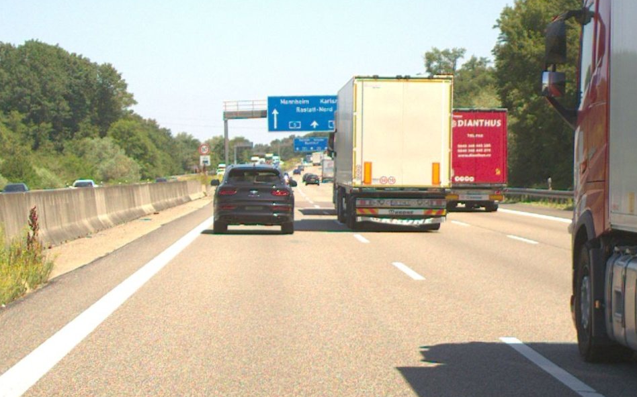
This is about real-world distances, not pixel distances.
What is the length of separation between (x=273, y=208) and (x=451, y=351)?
116 ft

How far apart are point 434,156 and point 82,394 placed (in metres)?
43.2

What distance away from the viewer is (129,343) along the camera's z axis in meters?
19.5

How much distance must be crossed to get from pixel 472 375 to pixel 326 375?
1074mm

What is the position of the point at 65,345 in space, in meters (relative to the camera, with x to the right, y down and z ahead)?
(-2.13, 1.23, 19.32)

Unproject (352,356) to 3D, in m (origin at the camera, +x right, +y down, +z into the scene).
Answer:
(0.27, 1.27, 18.62)

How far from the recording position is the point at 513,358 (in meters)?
18.4

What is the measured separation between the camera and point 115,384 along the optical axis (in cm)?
1584

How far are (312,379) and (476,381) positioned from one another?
46.0 inches

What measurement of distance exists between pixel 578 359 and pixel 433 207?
3987 cm

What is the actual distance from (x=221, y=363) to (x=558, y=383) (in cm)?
287

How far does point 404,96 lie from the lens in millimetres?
58072

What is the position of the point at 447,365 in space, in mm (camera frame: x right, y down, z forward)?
(996, 1278, 17744)

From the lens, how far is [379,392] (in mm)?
15569

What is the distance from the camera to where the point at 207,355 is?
18.6m

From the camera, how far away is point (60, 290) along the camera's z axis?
1087 inches

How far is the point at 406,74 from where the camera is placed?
58103 mm

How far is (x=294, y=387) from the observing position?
1584 cm
